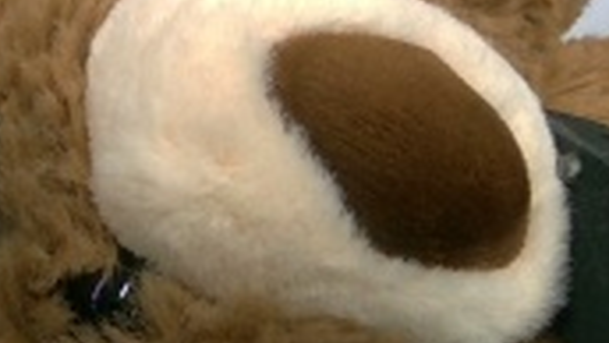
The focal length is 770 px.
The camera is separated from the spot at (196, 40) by 8.0 centimetres.
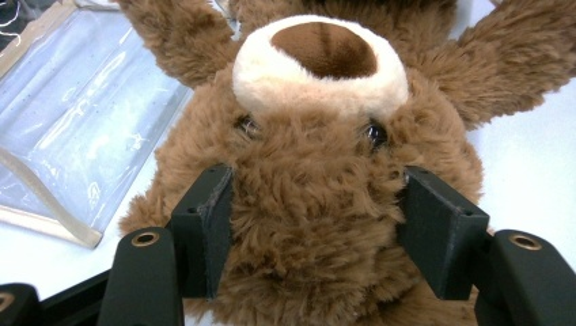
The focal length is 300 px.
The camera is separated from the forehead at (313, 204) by 8.6 centimetres.
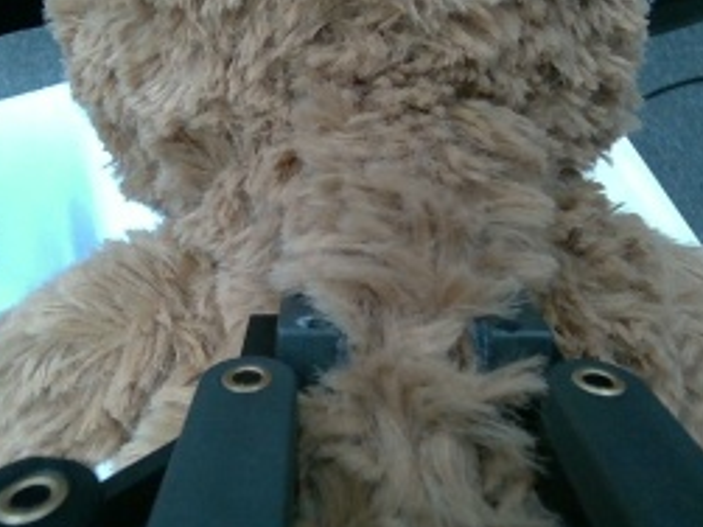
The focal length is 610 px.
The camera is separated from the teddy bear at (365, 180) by 9.0 centimetres.
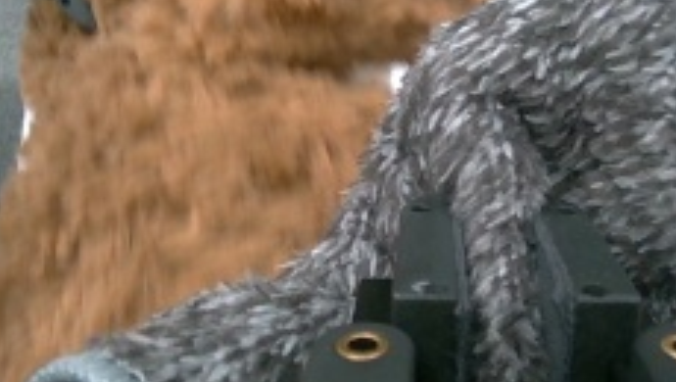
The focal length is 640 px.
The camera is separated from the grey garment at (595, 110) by 9.2 centimetres.
